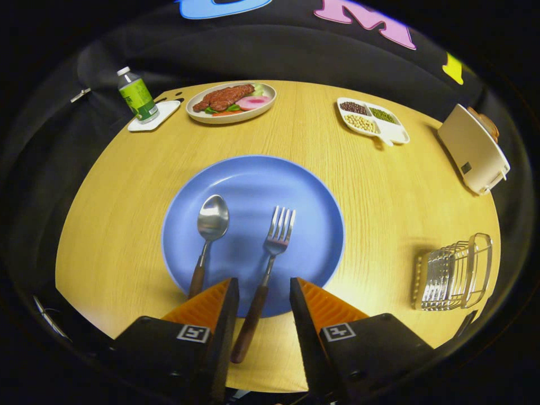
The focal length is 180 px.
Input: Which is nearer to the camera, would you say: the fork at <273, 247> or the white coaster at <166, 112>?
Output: I'd say the fork.
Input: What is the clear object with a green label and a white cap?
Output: A bottle
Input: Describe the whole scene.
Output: A light wooden table holds a large blue plate with a spoon and a fork on it. Around it are a bottle, a dish of food, a white divided tray, a white toaster and a metal wire rack. The gripper's two orange and black fingers reach in from the bottom, and the background is dark with colorful letters.
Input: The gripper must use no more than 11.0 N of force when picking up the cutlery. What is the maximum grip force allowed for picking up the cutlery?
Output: 11.0 N
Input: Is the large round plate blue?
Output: Yes, it is blue.
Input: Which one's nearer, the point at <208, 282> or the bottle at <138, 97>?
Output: The point at <208, 282>.
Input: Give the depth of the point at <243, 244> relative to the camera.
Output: About 20.7 cm from the camera.
